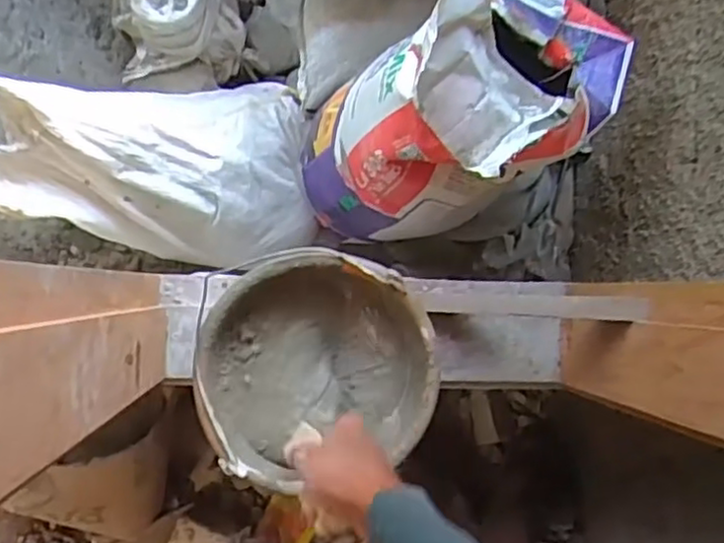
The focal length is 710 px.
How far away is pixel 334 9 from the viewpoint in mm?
1136

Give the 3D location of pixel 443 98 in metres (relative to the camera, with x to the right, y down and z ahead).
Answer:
(0.088, -0.189, 0.783)

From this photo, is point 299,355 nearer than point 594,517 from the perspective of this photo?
Yes

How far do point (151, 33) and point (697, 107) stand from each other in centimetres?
85.6

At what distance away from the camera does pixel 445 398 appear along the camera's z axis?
1343mm

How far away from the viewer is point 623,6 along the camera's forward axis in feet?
3.798

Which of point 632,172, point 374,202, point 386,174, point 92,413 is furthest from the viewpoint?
point 632,172

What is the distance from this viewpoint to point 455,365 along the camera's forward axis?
2.906ft

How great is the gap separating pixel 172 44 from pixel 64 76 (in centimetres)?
27.4

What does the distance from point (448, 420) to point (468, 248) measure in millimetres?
324

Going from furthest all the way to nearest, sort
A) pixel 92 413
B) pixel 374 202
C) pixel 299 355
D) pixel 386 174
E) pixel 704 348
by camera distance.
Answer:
1. pixel 374 202
2. pixel 386 174
3. pixel 299 355
4. pixel 704 348
5. pixel 92 413

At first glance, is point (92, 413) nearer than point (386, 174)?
Yes

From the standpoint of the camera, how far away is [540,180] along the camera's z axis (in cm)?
130.2

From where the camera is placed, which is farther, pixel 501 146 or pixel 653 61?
pixel 653 61

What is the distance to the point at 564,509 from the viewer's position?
124.3cm

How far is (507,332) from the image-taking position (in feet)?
2.879

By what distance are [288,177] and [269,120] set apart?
0.335 feet

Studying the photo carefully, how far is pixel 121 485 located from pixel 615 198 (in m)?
0.892

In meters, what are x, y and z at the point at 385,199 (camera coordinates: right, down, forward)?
(0.031, -0.098, 0.979)

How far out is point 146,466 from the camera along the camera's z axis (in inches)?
42.18

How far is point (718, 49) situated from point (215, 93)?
0.744 m

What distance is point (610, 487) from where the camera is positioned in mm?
1134

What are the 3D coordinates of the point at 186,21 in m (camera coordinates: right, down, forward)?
(-0.291, -0.417, 1.175)
